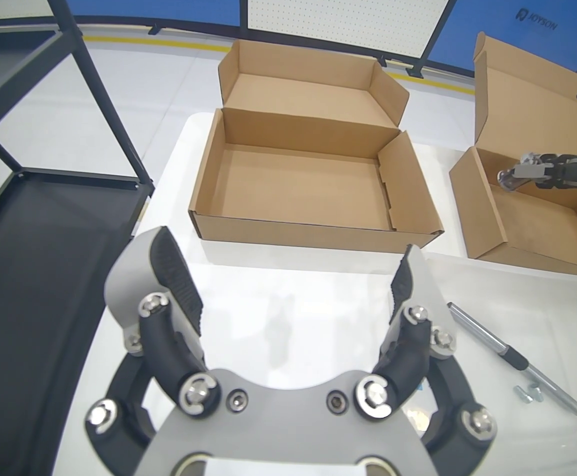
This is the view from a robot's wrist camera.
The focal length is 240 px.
The distance between the camera and the spot at pixel 29,272 comes out to 0.448 m.
The distance between the camera and the spot at pixel 439,93 comes out to 1.894 m.
The distance between the camera and the spot at pixel 54,92 comes out to 1.290 m.
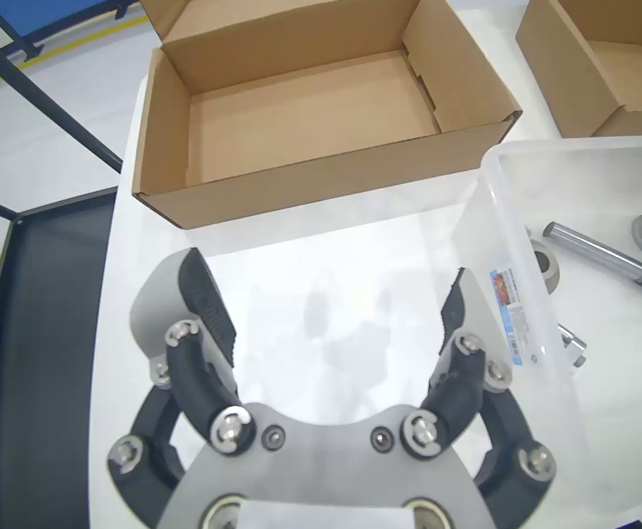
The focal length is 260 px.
The distance between the camera and the spot at pixel 372,217 comes out to 0.254 m.
The distance between the camera and the spot at pixel 385,305 comes out to 0.228 m.
The distance between the camera and the spot at pixel 34,323 comes out to 0.480 m.
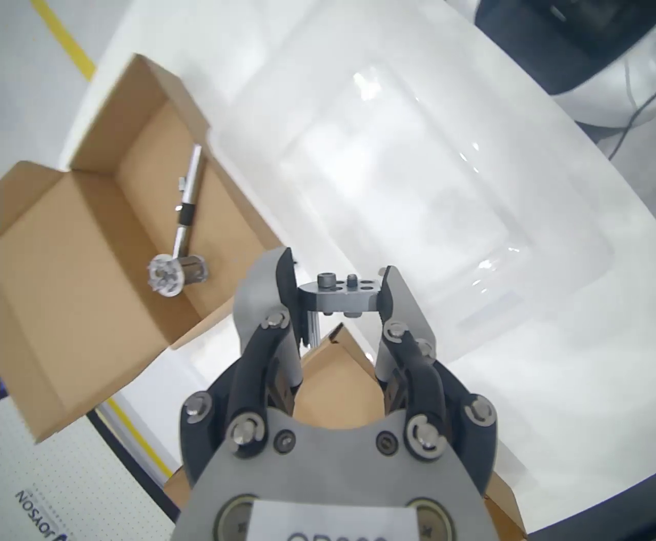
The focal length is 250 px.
The distance between the camera and the spot at pixel 539,306 comes out to 0.250 m.
The distance between the camera and the spot at pixel 113,210 comes out to 0.362 m.
The distance between the camera and the spot at pixel 545,119 comes out to 0.215 m.
